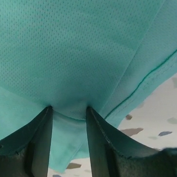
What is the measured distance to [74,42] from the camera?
108 mm

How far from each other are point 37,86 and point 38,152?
54mm

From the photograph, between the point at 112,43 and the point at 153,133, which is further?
the point at 153,133

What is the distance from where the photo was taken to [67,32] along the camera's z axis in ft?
0.342

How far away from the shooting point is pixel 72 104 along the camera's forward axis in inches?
5.46

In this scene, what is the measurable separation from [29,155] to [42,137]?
0.027 meters

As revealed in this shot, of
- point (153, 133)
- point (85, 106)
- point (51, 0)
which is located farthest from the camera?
point (153, 133)

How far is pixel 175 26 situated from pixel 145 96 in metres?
0.051

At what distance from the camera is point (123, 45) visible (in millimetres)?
111

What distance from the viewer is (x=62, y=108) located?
14.1cm

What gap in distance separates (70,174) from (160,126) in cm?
13.1

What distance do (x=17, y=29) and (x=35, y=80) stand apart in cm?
3.6

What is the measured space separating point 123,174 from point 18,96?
0.101 metres

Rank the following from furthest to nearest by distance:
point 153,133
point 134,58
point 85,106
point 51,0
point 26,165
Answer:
point 153,133 → point 85,106 → point 134,58 → point 51,0 → point 26,165

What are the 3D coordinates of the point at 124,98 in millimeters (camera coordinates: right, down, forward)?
(25, 7, 139)

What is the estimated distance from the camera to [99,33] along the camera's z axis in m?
0.106

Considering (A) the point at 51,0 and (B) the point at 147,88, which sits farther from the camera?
(B) the point at 147,88

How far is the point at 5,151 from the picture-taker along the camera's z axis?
6.2cm

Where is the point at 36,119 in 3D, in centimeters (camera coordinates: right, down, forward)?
(-3.1, 1.8, 11.0)

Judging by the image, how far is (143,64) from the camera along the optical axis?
0.120 meters

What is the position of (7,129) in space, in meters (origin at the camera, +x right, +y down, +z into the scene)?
(-0.070, 0.036, 0.159)

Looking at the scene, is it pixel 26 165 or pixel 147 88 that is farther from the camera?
pixel 147 88

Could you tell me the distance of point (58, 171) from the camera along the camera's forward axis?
0.200 m
